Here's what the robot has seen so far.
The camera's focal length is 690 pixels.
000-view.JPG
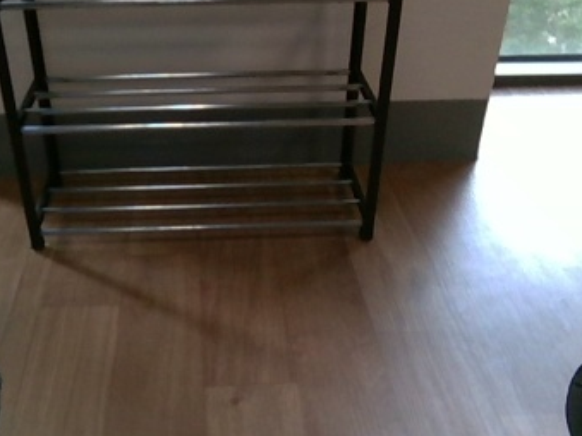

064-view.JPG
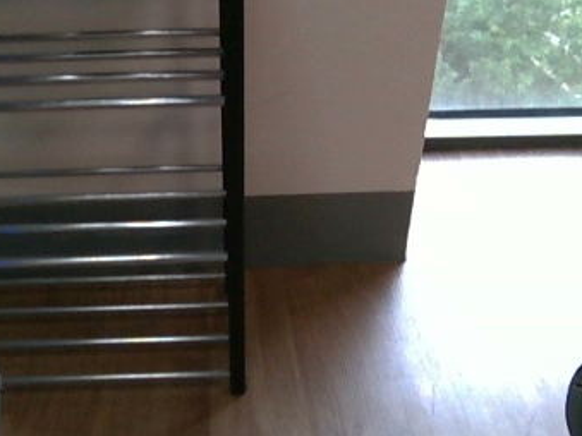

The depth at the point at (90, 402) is 75 centimeters.
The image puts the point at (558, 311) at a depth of 92 centimeters.
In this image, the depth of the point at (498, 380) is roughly 81 centimeters.
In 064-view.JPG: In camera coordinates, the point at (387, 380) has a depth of 80 centimeters.
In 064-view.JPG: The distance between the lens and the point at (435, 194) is 115 centimeters.
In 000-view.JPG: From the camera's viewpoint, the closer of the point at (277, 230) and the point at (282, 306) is the point at (282, 306).
